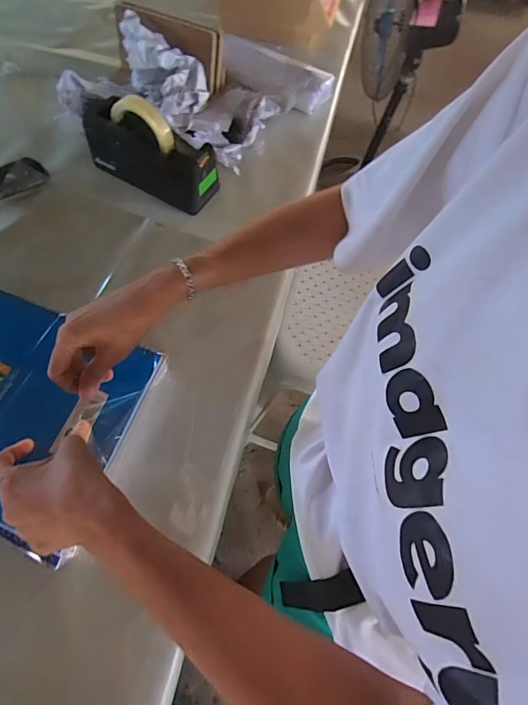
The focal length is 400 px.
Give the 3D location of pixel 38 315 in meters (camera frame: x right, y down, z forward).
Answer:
(-0.259, -0.043, 0.436)

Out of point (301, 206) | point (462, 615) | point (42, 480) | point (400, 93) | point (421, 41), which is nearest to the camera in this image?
point (462, 615)

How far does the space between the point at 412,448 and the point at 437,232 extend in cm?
13.1

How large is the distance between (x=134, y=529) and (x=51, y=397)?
181 mm

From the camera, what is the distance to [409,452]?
0.847 ft

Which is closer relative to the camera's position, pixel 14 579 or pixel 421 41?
pixel 14 579

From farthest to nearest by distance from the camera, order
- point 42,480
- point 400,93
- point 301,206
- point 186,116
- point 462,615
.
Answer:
point 400,93 > point 186,116 > point 301,206 > point 42,480 > point 462,615

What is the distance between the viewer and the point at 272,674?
26.9 centimetres

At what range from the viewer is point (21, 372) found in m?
0.41

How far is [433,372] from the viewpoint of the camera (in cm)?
24.5

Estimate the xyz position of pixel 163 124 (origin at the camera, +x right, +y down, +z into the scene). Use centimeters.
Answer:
(-14.0, -31.4, 50.4)

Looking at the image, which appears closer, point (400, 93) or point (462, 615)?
point (462, 615)

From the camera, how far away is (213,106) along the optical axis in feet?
2.10

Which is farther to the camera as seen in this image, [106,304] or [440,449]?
[106,304]

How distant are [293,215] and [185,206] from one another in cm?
26.6

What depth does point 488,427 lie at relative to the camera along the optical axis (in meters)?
0.21

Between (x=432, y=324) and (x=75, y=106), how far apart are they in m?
0.66

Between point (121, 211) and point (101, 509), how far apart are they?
0.43 meters

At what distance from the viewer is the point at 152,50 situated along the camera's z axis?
55.6 centimetres

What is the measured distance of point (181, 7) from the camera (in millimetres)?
751

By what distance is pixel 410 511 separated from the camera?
242 millimetres

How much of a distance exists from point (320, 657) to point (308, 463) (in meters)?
0.14

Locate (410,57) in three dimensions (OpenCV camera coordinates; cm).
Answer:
(41.8, -85.1, 109.2)
